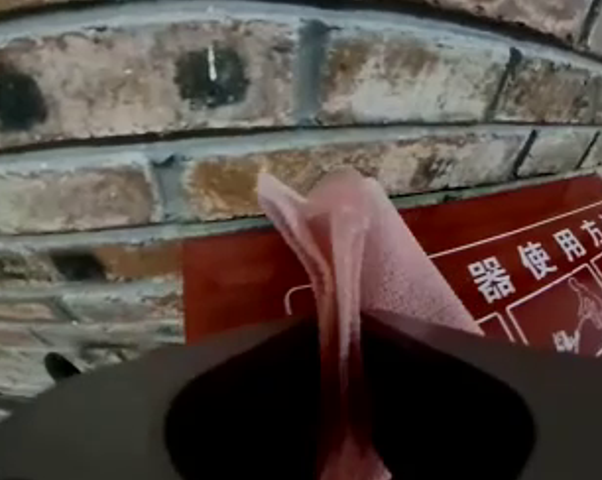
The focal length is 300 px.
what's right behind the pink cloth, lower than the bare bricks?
a red sign with white writing

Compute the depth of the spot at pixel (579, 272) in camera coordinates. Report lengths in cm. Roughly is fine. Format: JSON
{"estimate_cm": 14}

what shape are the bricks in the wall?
they're long rectangles.

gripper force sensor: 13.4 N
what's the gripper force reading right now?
13.4 N

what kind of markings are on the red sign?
white chinese characters and line drawings

